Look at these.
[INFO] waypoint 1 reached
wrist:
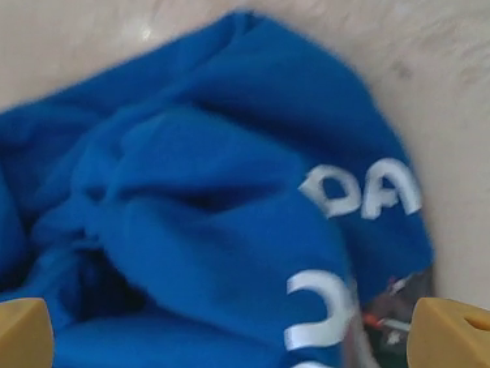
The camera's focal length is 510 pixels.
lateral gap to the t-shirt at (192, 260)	0.6 in left
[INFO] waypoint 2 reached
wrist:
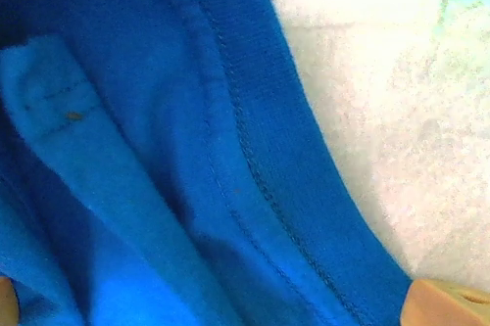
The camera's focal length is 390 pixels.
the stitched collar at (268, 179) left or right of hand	Right
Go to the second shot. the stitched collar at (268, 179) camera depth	3.4 in
